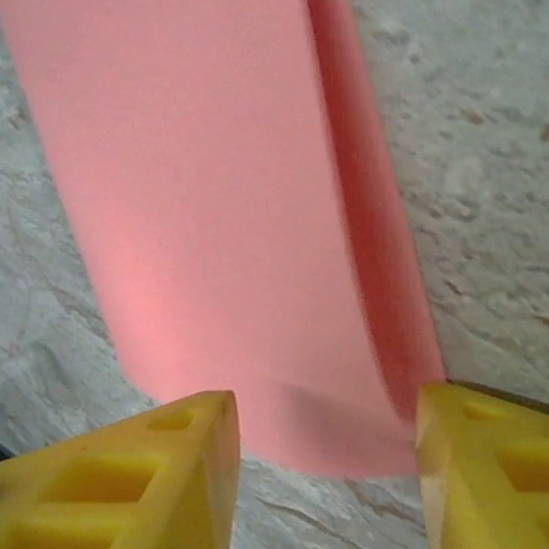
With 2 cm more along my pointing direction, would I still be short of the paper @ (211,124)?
Yes

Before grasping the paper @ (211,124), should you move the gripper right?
No

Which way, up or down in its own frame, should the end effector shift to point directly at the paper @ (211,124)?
Up

